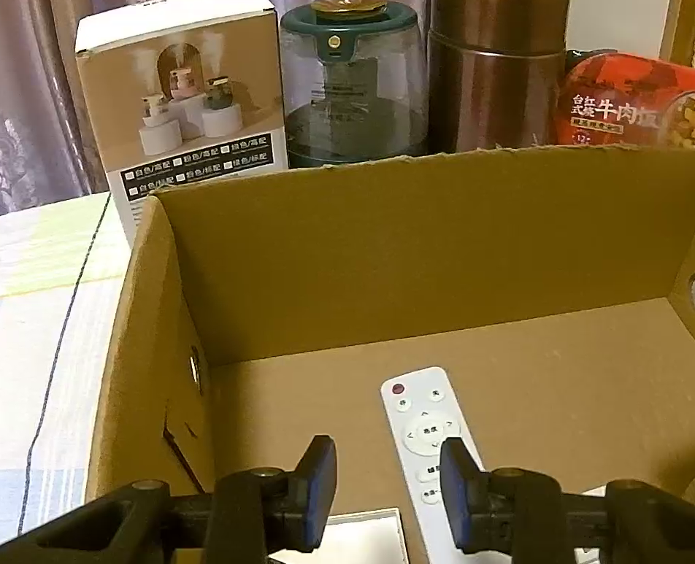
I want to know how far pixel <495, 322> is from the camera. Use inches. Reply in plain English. That's 13.4 in.
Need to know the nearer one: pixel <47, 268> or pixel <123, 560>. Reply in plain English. The nearer one is pixel <123, 560>.
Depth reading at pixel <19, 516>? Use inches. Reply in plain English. 9.9 in from the camera.
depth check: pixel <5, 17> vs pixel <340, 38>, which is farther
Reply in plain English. Pixel <5, 17>, by depth.
